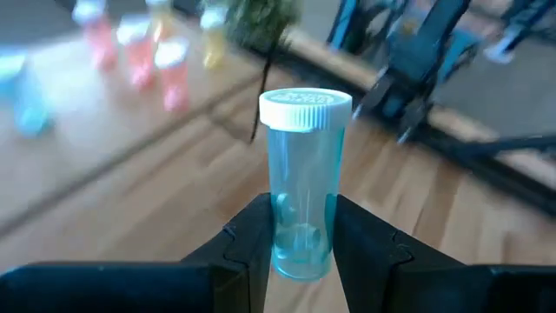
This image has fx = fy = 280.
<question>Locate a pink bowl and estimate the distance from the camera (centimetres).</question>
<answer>No pink bowl in view, so I can't say.</answer>
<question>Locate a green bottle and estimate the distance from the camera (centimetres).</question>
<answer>column 303, row 187, 8.7 cm</answer>
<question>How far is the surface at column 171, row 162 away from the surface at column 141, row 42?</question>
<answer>19.2 cm.</answer>
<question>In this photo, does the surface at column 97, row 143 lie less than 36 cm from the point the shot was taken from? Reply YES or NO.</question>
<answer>YES.</answer>
